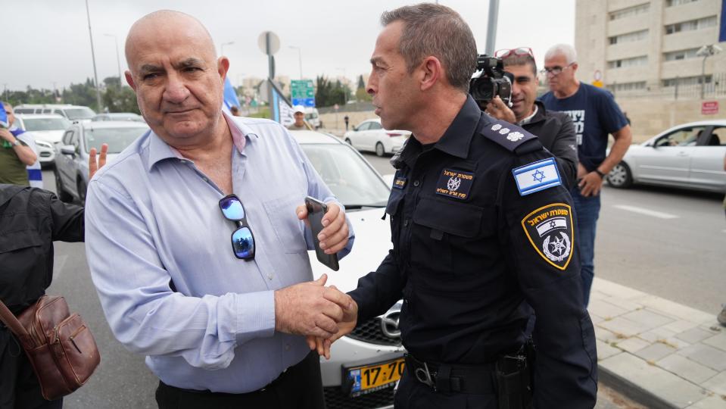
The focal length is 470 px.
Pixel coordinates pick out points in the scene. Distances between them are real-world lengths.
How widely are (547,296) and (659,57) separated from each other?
178 feet

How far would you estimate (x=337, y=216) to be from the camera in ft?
5.57

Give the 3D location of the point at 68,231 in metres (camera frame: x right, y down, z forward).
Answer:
(-1.36, 0.12, 2.18)

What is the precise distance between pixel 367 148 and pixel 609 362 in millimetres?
16848

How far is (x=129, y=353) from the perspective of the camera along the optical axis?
3.76 metres

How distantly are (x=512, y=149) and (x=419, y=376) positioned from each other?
834 mm

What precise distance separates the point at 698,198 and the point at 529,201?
1042 cm

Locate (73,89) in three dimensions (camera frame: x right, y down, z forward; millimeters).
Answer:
(-43756, -17308, 71562)

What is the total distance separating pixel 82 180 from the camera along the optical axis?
739 cm

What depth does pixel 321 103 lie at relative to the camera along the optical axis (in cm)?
6519

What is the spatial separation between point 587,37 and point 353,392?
58296 millimetres

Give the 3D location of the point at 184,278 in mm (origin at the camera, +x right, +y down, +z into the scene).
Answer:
(-569, 235, 1511)

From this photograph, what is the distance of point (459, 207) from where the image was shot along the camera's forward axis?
1.45 meters

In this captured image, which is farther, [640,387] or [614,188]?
[614,188]

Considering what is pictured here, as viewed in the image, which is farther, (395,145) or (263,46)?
(395,145)

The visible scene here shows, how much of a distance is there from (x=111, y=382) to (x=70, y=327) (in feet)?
5.24

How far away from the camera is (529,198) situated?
136 centimetres

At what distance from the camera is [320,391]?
1915 mm

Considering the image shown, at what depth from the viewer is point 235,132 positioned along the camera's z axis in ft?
5.91

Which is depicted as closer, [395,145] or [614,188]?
[614,188]

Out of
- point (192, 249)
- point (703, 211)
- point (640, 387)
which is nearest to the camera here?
point (192, 249)

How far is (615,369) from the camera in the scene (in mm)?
3250

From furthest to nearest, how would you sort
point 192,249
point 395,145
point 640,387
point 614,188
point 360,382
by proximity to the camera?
point 395,145 → point 614,188 → point 640,387 → point 360,382 → point 192,249
